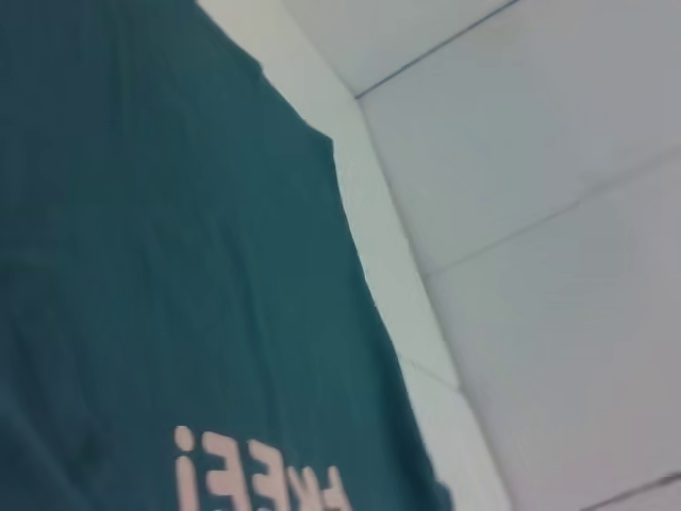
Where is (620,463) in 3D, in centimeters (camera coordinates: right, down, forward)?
(34.1, 24.2, 77.8)

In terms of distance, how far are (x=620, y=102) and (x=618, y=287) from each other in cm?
26.8

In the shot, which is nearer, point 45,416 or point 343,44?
point 45,416

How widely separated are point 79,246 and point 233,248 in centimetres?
15.4

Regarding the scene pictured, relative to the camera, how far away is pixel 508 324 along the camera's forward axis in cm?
89.7

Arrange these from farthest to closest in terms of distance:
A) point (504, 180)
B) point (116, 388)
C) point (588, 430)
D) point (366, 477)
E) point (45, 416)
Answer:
point (504, 180) > point (588, 430) > point (366, 477) > point (116, 388) > point (45, 416)

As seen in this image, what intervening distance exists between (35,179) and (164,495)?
162 mm

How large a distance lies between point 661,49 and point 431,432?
0.632m

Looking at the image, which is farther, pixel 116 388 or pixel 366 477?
pixel 366 477

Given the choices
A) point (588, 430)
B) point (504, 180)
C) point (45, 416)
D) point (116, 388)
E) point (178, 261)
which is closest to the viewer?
point (45, 416)

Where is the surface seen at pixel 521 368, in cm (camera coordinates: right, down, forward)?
(25.1, 14.5, 86.9)

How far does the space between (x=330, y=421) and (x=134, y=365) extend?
0.650 ft

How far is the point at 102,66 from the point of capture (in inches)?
16.53

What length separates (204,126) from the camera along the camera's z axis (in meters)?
0.518

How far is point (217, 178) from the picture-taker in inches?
19.50

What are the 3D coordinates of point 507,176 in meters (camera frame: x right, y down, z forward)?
(0.256, -0.125, 0.963)

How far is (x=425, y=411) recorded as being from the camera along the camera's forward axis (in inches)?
27.28

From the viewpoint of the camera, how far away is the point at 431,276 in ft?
3.198

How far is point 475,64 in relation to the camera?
1045mm

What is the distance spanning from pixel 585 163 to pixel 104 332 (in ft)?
2.547

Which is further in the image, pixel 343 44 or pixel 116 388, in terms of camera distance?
pixel 343 44

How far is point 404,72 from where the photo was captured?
3.621ft

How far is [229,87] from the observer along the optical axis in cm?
60.1
